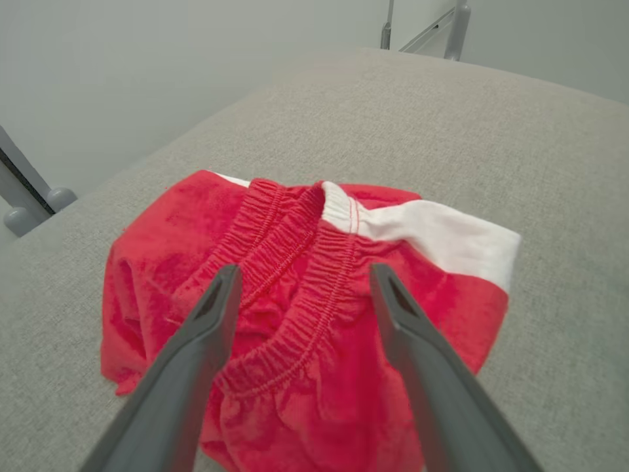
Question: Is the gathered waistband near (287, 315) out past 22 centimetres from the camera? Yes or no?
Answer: No.

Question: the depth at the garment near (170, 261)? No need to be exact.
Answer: 14 centimetres.

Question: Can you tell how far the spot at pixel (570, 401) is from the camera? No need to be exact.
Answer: 16 centimetres.

